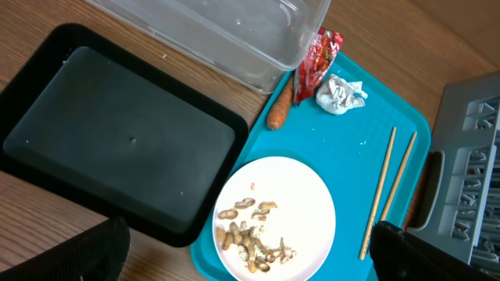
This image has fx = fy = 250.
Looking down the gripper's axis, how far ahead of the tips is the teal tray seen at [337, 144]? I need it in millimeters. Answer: 311 mm.
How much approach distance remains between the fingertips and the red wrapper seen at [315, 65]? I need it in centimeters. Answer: 34.7 cm.
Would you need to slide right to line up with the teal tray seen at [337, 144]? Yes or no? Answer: Yes.
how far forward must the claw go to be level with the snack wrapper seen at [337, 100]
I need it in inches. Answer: 12.0 in.
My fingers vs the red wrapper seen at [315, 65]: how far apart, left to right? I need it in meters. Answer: Right: 0.103 m.
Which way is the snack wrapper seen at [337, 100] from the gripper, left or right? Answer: Right.
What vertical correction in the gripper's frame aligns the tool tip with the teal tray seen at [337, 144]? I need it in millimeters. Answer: Down: 120 mm.
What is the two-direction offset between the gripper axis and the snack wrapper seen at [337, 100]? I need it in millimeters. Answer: Right: 133 mm; down: 42 mm.
